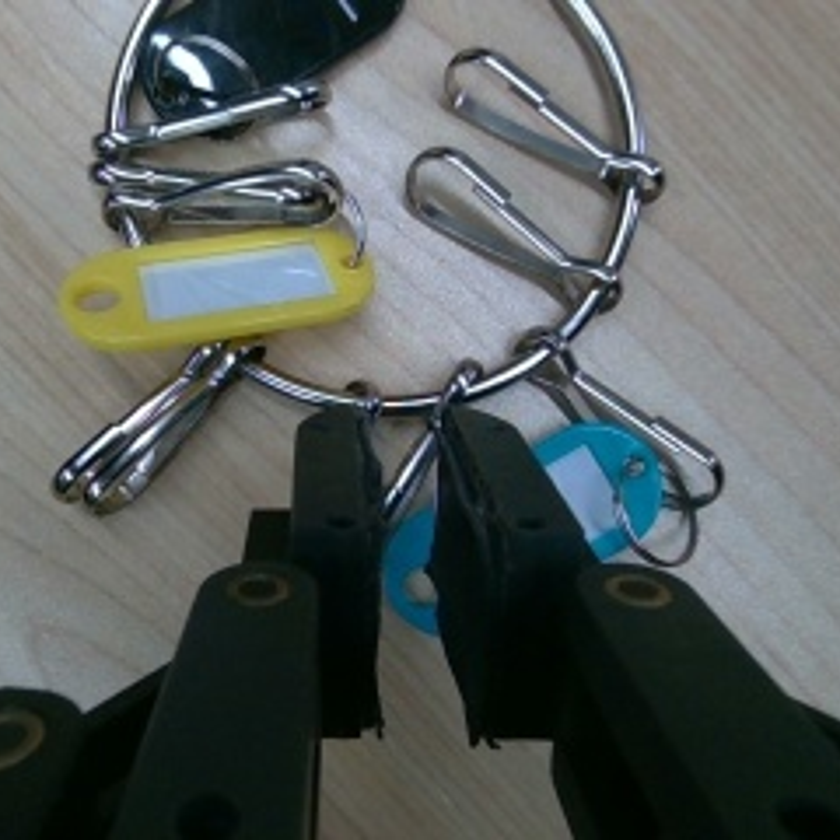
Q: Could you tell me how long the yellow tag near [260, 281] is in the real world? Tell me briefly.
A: Maybe 4.7 centimetres.
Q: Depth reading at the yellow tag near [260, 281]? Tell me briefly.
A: Its depth is about 11.6 centimetres.
